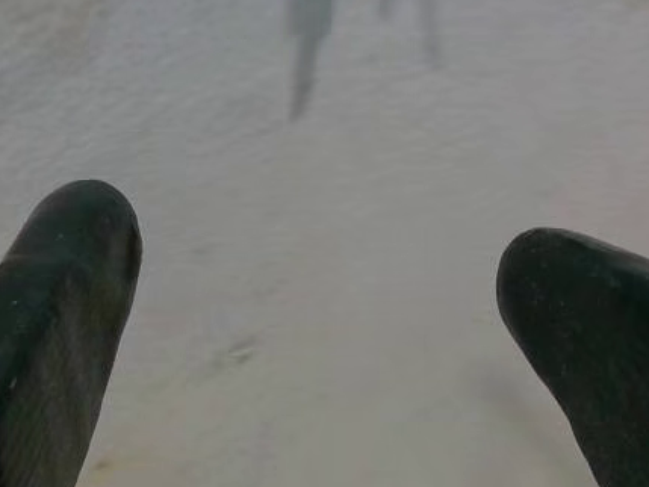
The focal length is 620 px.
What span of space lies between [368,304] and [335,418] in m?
0.079

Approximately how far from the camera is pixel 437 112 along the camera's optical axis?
24.6 centimetres

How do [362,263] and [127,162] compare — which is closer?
[127,162]

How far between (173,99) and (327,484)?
0.266 meters

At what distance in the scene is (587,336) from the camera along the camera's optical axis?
0.086 meters

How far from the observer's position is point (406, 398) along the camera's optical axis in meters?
0.357

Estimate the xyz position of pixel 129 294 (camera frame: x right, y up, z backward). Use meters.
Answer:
(-0.032, -0.008, -0.100)

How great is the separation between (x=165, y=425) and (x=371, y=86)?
0.562 feet

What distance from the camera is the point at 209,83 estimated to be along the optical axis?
191 millimetres

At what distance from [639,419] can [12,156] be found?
168 mm

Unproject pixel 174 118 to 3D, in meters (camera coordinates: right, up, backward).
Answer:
(-0.048, 0.040, -0.192)

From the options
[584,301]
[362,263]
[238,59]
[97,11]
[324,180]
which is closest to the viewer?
[584,301]

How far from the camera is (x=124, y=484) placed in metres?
0.284

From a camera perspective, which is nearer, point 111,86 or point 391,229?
point 111,86

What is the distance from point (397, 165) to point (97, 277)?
0.185 m

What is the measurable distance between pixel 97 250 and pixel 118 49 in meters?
0.109

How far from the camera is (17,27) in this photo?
15.5cm

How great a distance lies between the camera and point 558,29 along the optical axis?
0.255 m

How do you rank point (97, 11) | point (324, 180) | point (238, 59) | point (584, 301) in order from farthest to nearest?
1. point (324, 180)
2. point (238, 59)
3. point (97, 11)
4. point (584, 301)

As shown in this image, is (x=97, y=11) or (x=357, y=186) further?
(x=357, y=186)

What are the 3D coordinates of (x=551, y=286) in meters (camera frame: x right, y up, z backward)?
(0.034, -0.006, -0.094)

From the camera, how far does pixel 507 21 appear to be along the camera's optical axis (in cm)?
23.8

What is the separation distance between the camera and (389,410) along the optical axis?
0.357 metres
